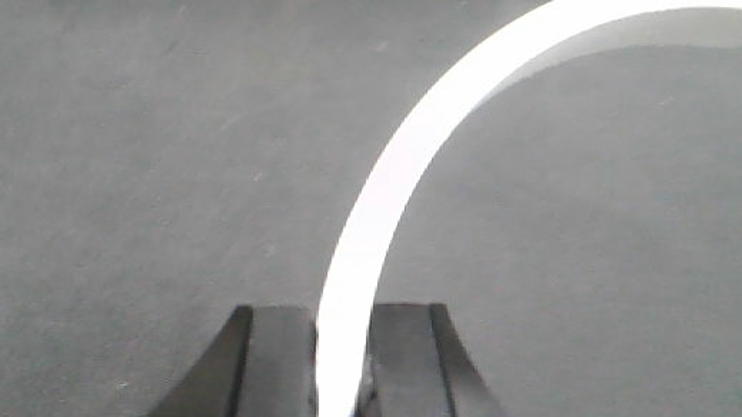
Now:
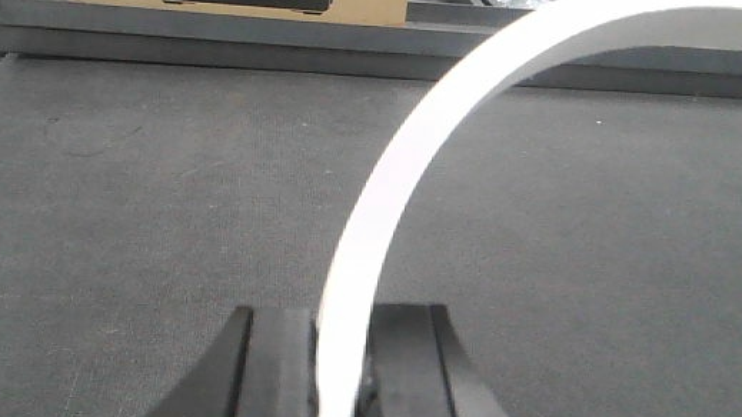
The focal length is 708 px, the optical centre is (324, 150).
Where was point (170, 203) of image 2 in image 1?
[206, 169]
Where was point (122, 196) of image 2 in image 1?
[146, 154]
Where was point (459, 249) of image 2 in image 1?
[580, 262]
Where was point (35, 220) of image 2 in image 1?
[34, 190]
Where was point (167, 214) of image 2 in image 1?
[202, 188]
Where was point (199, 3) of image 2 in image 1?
out of view
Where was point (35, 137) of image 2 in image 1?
[44, 55]
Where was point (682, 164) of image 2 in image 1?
out of view
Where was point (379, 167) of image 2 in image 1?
moved
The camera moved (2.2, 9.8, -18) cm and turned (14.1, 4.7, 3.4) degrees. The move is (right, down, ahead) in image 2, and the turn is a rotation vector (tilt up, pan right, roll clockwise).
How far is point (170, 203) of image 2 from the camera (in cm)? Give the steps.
Same point in image 1: (206, 169)
Lens distortion: small
With the camera's turn undone = (206, 169) rotated by (-14.1, -4.7, -3.4) degrees = (146, 359)
Shift in y = 359 - 203 = 156 px
Pixels from centre = 359 - 150 = 209 px
Depth = (focal length * move down - pixels from centre * move ahead) / shift = (708 * 9.8 - 209 * (-18)) / 156 = (6938.4 - (-3762)) / 156 = 10700.4 / 156 = 68.6 cm
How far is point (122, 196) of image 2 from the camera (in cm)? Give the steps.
Same point in image 1: (146, 154)
Lens distortion: small
With the camera's turn undone = (146, 154) rotated by (-14.1, -4.7, -3.4) degrees = (81, 348)
Shift in y = 348 - 196 = 152 px
Pixels from centre = 348 - 150 = 198 px
Depth = (focal length * move down - pixels from centre * move ahead) / shift = (708 * 9.8 - 198 * (-18)) / 152 = (6938.4 - (-3564)) / 152 = 10502.4 / 152 = 69.1 cm
